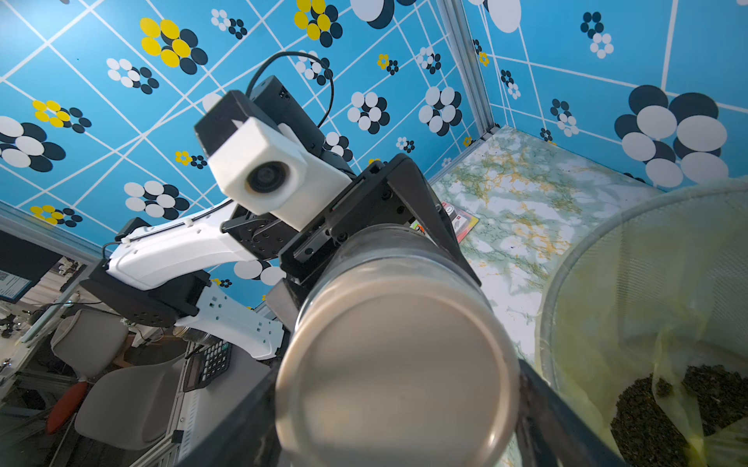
Input: In order to align with the beige lid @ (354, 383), should the arm translate left or right?
Output: That's left.
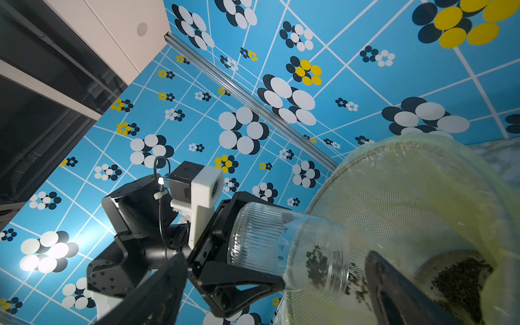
Input: In order to align with the dark crumb @ (455, 281), should the arm translate left or right?
Output: That's right.
